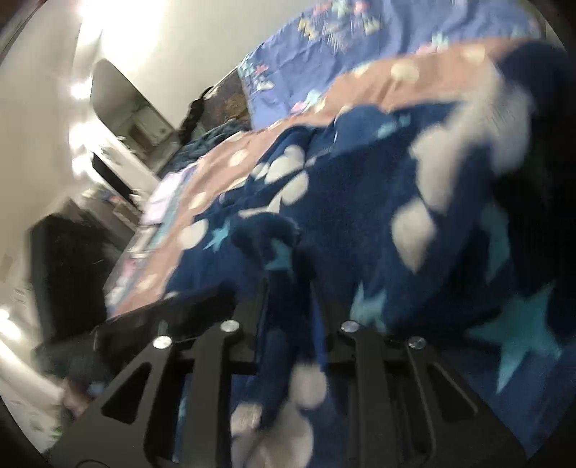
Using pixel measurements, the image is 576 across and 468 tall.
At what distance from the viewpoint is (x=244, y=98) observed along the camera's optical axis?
1029mm

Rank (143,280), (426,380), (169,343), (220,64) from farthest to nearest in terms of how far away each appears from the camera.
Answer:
(220,64), (143,280), (169,343), (426,380)

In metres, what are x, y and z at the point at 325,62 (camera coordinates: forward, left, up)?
(0.731, -0.164, 0.697)

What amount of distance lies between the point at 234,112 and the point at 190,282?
111.9 cm

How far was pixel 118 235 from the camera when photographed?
3.156 meters

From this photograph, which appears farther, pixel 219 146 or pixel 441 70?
pixel 219 146

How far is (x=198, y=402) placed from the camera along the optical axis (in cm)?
4.4

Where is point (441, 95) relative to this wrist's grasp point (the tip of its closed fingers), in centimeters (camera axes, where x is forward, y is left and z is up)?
(15.9, -29.7, 29.1)

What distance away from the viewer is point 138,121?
2733 mm

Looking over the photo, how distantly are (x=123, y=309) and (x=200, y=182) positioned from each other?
1.713 ft

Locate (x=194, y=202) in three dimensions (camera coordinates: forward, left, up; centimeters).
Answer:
(71.8, 31.9, 8.9)

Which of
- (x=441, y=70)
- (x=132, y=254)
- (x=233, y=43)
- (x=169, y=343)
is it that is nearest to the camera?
(x=169, y=343)

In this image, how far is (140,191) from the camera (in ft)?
8.679

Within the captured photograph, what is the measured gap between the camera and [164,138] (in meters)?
3.060

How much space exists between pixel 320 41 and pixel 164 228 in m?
1.015

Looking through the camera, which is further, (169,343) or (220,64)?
(220,64)

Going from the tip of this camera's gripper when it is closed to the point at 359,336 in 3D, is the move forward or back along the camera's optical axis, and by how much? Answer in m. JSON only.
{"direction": "back", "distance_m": 0.060}

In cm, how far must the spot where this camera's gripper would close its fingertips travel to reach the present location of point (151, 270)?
63.8

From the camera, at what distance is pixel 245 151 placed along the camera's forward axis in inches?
29.05

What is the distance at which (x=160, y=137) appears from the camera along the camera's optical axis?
3.022m

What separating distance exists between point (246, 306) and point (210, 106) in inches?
55.46

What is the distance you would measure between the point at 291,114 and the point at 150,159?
10.058 feet

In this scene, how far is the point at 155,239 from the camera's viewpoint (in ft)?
2.468

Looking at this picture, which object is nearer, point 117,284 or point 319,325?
point 319,325

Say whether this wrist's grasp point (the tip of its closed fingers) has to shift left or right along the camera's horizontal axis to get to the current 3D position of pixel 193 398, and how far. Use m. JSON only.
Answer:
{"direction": "left", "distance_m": 0.028}

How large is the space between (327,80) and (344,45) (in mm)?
184

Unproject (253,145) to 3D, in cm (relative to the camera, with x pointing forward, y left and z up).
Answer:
(72.4, 11.6, 28.6)
